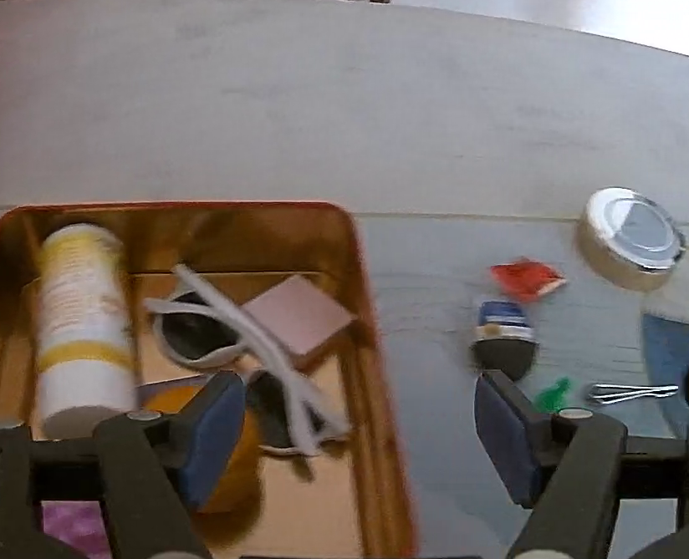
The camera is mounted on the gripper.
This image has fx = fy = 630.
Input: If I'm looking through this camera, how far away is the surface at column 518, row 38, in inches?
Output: approx. 23.4 in
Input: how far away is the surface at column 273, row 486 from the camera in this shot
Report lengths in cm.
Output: approx. 27.7 cm
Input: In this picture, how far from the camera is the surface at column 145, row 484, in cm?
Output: approx. 8.1 cm
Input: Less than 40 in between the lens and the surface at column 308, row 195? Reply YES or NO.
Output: YES
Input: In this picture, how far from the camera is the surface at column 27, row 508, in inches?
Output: approx. 2.7 in
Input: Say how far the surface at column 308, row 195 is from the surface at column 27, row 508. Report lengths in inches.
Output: approx. 13.7 in
